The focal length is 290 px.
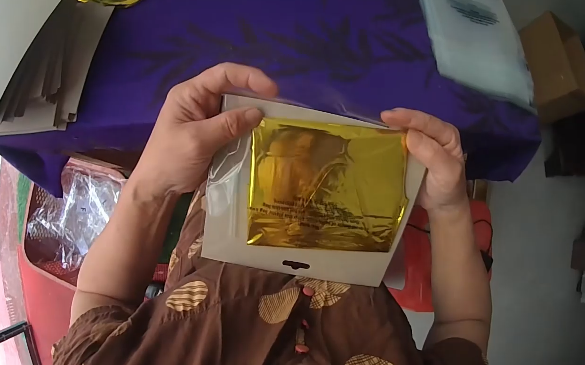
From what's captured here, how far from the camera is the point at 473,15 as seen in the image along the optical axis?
353 mm

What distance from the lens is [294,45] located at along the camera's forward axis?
308 mm

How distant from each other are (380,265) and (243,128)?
19.6 centimetres

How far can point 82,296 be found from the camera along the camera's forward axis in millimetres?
248

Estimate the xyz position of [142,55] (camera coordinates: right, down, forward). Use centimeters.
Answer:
(-17.2, -14.8, 27.8)

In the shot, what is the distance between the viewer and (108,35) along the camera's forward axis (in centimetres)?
26.9

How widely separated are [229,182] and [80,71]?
0.772ft

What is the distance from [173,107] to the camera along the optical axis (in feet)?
0.661

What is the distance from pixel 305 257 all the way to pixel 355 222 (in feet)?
0.207

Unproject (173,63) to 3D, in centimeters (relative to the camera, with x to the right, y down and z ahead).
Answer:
(-13.3, -13.5, 28.7)

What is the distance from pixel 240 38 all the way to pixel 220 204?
19.2cm

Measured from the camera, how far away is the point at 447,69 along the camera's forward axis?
33.7cm

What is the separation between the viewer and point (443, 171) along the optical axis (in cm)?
23.1

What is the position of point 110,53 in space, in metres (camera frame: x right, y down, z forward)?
(-0.215, -0.154, 0.269)

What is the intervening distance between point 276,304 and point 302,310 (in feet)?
0.084

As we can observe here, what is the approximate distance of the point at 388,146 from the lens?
245 mm

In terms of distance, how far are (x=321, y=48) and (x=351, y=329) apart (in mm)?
301

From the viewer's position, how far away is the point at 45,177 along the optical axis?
15.16 inches
